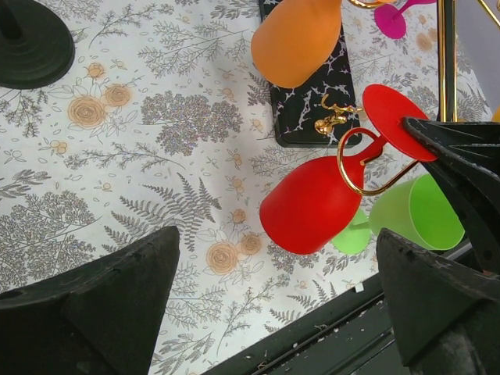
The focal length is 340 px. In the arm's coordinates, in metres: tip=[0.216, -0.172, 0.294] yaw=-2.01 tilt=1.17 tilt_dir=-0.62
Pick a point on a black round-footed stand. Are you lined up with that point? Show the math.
Black round-footed stand: at (12, 39)
Spot straight below the gripper: (185, 261)
Gap right in the picture ≈ -0.206 m
Gap up in the picture ≈ 0.231 m
Picture right, in the arm's axes = (cos(yaw), sin(yaw)) = (cos(-2.01), sin(-2.01)) = (-0.425, -0.905)
Picture up, in the arm's axes = (-sin(yaw), cos(yaw)) = (0.905, -0.425)
Move = gap right · picture right + gap up · picture up = -0.206 · (-0.425, -0.905) + 0.231 · (0.905, -0.425) = (0.297, 0.088) m
Target = tip + move = (0.216, -0.172) + (0.297, 0.088) = (0.513, -0.084) m
Length of the move = √(0.297² + 0.088²) = 0.310 m
Lined up (within 0.02 m)? 0.310 ≥ 0.02, so no
